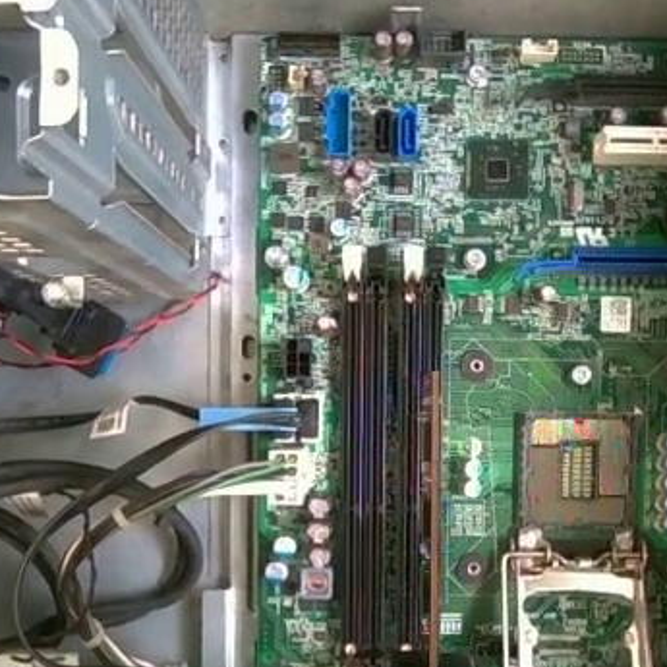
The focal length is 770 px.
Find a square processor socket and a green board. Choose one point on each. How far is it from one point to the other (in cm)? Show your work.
Square processor socket: pixel (577, 472), depth ≈ 28.4 cm
Green board: pixel (654, 354), depth ≈ 28.3 cm
Gap across the image ≈ 5.2 cm
Depth gap = 28.4 - 28.3 = 0.1 cm
Distance = √(gap across the image² + depth gap²) = √(5.2² + 0.1²) = 5.2 cm
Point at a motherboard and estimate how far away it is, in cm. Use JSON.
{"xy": [573, 277], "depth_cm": 28.1}
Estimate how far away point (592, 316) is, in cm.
28.2
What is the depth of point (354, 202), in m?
0.279
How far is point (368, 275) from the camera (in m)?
0.271
